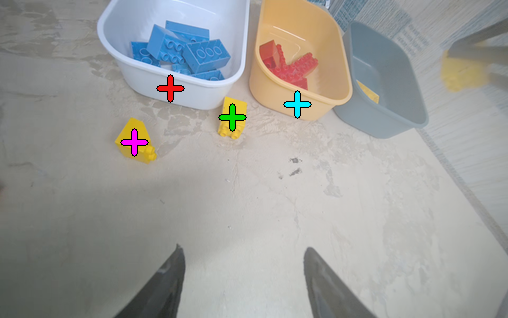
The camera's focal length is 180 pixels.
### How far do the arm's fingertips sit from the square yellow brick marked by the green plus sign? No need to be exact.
around 17 cm

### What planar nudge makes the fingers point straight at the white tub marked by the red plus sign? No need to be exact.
left: 8 cm, then up: 6 cm

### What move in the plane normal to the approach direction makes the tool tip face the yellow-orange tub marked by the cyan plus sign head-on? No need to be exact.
right: 8 cm, then up: 3 cm

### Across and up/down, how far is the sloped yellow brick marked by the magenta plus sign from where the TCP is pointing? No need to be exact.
left: 11 cm, then up: 2 cm

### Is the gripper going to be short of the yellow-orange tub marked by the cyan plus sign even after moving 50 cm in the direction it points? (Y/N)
N

